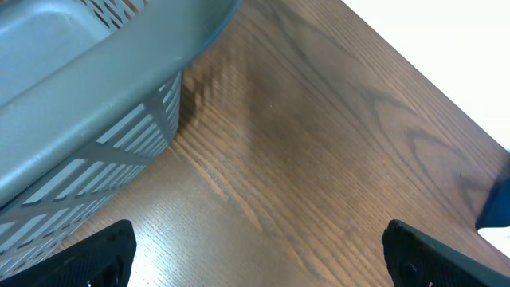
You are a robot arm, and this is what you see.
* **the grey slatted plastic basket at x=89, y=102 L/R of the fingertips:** left
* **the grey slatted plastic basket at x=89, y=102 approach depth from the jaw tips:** 6 mm
